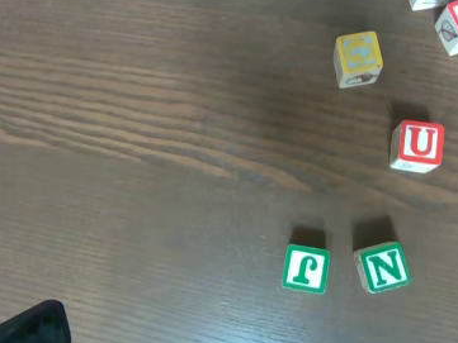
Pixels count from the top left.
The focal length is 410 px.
Looking at the picture, what's the actual width of the green-edged cube at (x=306, y=260)?
=> 1.2 inches
I'd like the distance from the camera to the green-edged cube at (x=306, y=260).
=> 11.2 inches
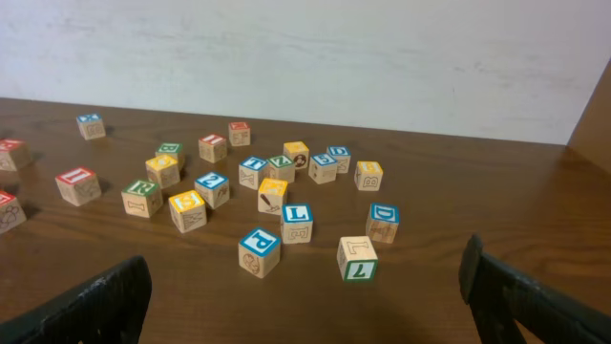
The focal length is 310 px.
Looking at the picture, what's the actual width of the blue-edged cube at (x=296, y=219)?
=> 1.3 inches
I'd like the distance from the camera to the yellow-faced cube at (x=187, y=204).
=> 13.0 inches
